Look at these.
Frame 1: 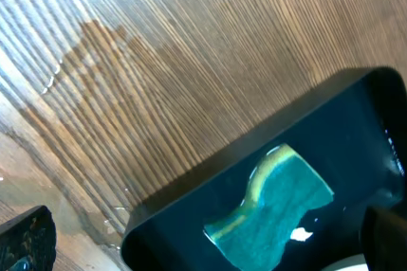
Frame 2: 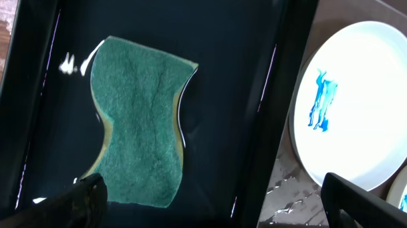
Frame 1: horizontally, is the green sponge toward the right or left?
Right.
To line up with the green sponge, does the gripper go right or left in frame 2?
Left.
